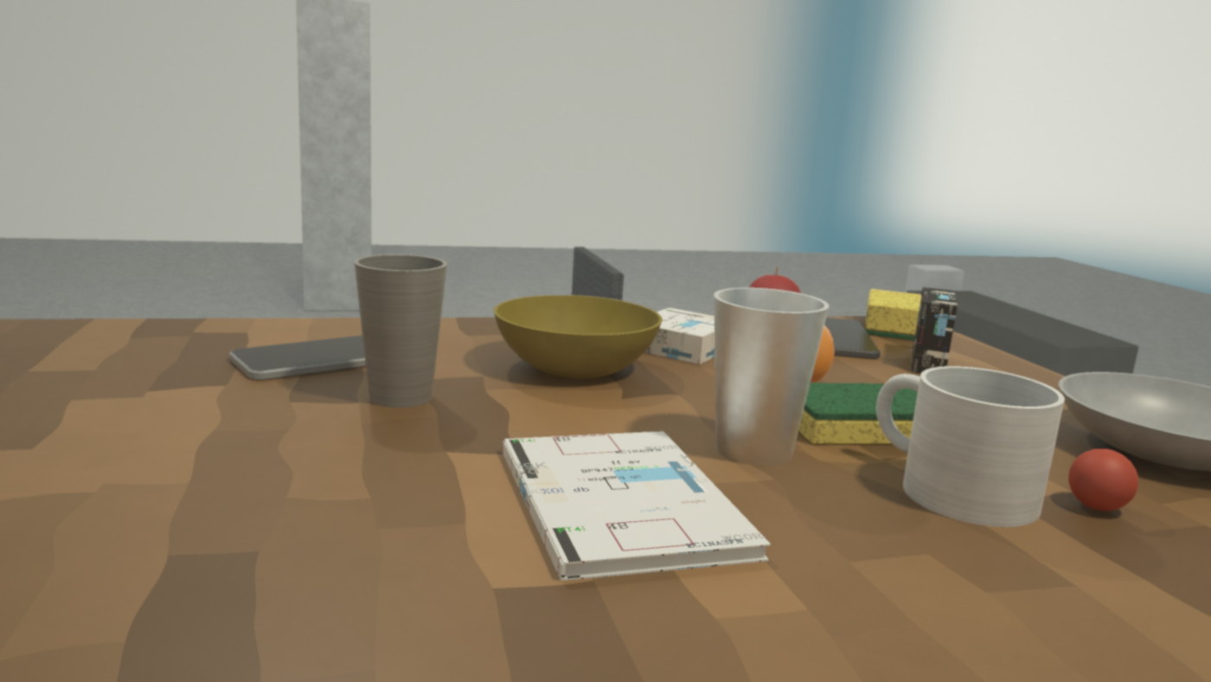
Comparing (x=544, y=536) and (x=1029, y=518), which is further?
(x=1029, y=518)

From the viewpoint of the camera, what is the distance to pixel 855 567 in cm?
48.2

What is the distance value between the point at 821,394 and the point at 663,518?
0.798 feet

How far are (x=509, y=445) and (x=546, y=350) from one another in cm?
15.9

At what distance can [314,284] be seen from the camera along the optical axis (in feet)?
11.521

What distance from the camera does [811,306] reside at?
2.055 ft

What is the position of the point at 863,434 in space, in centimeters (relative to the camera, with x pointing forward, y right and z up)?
(66.1, 19.3, -7.0)

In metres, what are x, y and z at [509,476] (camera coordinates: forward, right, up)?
(0.569, -0.062, -0.087)

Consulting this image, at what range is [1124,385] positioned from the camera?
0.761 m

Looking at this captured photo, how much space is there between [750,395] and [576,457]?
0.125 metres

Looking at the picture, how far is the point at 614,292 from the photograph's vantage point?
2831 millimetres

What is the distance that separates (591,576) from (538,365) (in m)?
0.330

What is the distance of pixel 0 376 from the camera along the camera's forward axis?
69.1 centimetres

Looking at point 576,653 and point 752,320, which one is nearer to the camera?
point 576,653

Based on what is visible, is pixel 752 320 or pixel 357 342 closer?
pixel 752 320

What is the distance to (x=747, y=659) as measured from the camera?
0.395 metres

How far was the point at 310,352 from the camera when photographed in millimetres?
777
